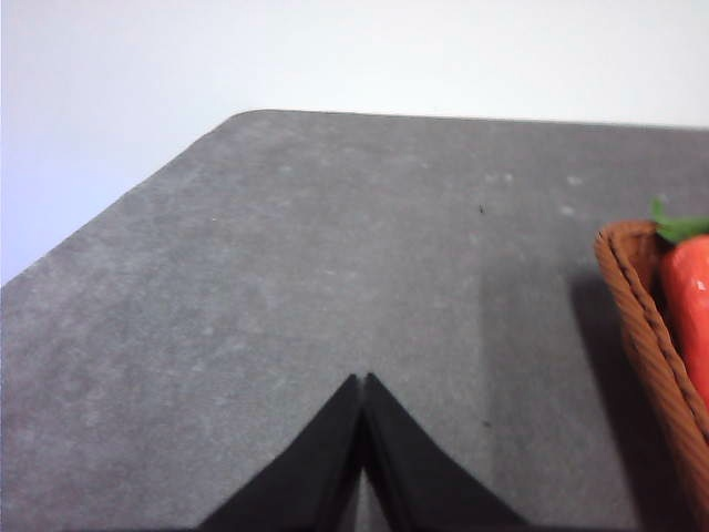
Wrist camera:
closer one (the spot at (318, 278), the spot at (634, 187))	The spot at (318, 278).
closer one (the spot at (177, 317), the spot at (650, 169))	The spot at (177, 317).
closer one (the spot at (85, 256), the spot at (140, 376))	The spot at (140, 376).
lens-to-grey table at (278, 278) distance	15.0 inches.
